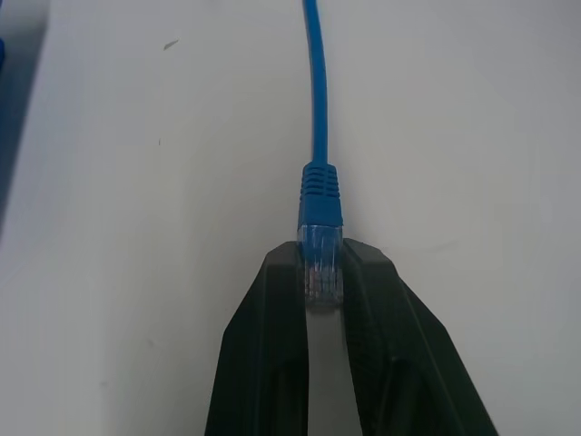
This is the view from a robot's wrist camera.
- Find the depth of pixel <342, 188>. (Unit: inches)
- Approx. 4.3 inches
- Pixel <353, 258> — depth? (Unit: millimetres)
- Approx. 81 millimetres
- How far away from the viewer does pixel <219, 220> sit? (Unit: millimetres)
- Approx. 116 millimetres
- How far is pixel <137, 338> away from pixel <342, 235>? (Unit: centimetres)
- Approx. 6.9 centimetres
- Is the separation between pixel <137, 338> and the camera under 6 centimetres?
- Nope
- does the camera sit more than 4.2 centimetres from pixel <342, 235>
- Yep
